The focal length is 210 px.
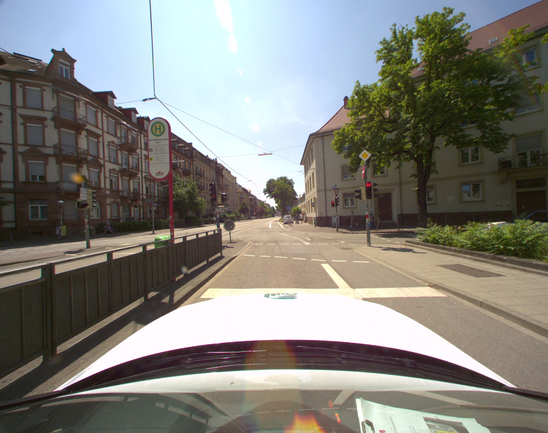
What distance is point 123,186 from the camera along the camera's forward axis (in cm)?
2895

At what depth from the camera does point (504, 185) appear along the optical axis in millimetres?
15601

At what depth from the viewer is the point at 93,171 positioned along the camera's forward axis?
2418cm

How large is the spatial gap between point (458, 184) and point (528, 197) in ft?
13.3

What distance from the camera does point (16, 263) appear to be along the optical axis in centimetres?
779

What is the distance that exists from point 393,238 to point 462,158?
12088 mm

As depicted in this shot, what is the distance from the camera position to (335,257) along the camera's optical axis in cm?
748

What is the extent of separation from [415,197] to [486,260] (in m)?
15.4

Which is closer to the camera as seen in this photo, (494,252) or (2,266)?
(494,252)

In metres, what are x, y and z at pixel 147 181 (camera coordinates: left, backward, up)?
(21.37, -33.49, 5.39)

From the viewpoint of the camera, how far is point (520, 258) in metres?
5.04

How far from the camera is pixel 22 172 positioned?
19.9 meters

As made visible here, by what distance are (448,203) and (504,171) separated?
397cm

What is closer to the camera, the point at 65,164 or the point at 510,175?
the point at 510,175

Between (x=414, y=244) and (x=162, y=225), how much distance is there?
31.3 metres

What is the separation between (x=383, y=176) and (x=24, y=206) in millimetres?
35320

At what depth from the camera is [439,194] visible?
18094 millimetres

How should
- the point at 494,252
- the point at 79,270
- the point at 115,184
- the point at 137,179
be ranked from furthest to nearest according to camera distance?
the point at 137,179 > the point at 115,184 > the point at 494,252 > the point at 79,270

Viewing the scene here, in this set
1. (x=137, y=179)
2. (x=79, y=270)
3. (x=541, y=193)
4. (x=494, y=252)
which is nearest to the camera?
(x=79, y=270)

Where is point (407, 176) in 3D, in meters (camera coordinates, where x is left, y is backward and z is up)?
(-12.31, -19.42, 3.64)

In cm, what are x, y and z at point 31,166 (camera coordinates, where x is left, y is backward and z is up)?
(2434, -2024, 475)

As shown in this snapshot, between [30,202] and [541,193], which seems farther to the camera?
[30,202]

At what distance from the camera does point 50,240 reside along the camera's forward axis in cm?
1871
